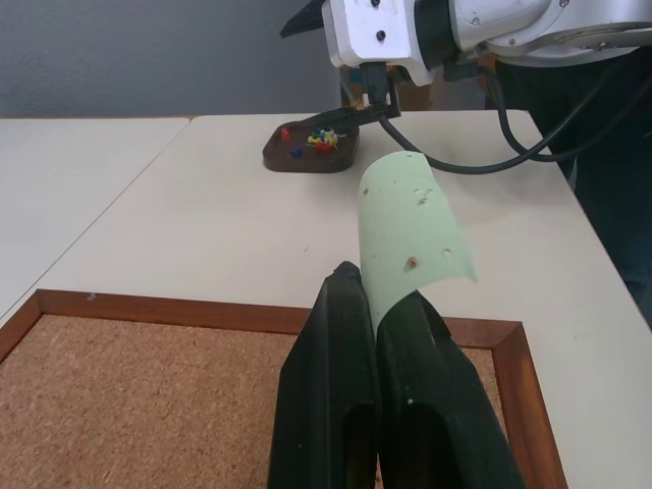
Query: Give me the depth of the green note near 410,239. Use meters. Digits only.
Result: 0.075
Query: What's the depth to pixel 349,300 in meters? Digits only.
Result: 0.072
Query: camera to pixel 188,367 distance pls
Use meters. Digits only.
Result: 0.219
Query: Work out how far pixel 439,352 is from the camera's viewpoint. Use meters. Digits only.
Result: 0.063
Query: Farther one, pixel 117,237 or pixel 547,44?
Result: pixel 117,237
